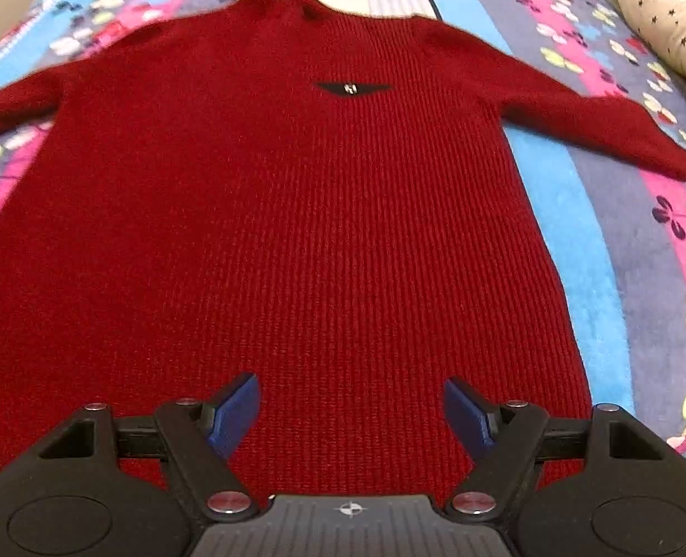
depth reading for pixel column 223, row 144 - 344 millimeters
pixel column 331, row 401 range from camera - 253 millimeters
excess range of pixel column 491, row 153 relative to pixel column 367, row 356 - 92 millimeters
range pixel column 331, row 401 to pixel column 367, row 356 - 38 millimeters
